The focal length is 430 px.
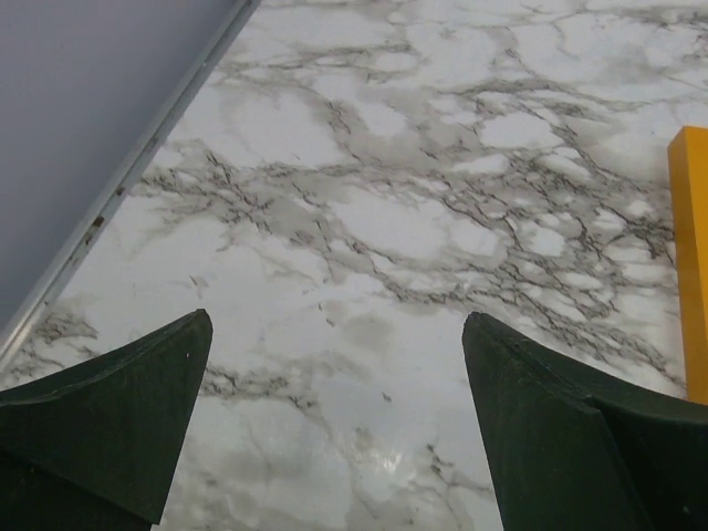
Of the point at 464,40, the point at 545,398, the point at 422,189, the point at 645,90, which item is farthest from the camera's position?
the point at 464,40

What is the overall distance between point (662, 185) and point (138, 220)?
0.358 m

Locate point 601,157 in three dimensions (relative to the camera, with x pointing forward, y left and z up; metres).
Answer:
(0.302, -0.172, 0.080)

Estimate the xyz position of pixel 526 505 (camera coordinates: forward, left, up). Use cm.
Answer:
(9.7, -3.8, -5.3)

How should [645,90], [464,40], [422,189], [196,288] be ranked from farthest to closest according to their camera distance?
1. [464,40]
2. [645,90]
3. [422,189]
4. [196,288]

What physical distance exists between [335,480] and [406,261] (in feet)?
0.429

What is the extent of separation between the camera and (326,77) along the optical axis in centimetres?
36.6

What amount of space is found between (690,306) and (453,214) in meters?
0.142

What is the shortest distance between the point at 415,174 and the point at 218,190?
0.463 ft

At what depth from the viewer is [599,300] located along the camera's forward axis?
24.9 centimetres

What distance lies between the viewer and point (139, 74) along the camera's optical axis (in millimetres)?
375

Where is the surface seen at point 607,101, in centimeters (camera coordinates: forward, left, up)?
(33.1, -19.3, 13.1)

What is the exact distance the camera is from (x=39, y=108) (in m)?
0.295

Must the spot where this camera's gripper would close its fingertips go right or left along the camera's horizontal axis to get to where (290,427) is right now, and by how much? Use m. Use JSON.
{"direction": "left", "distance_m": 0.028}

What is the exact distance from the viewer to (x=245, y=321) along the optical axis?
257mm

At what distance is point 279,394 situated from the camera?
0.234 meters

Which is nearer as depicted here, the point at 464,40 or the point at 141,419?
the point at 141,419

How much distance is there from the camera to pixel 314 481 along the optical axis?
21.2cm

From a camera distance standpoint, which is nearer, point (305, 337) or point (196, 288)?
point (305, 337)

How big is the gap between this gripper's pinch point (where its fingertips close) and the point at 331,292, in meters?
0.115

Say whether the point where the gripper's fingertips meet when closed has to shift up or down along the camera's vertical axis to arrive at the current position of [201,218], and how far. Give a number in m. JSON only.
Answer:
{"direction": "up", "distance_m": 0.055}

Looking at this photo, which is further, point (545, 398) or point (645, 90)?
point (645, 90)

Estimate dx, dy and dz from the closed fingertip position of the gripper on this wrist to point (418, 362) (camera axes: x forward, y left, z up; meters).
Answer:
(0.090, -0.040, -0.032)

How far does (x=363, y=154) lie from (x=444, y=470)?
0.216m

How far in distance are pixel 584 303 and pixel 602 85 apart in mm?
199

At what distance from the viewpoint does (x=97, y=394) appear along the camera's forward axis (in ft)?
0.274

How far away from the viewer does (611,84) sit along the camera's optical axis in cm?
33.9
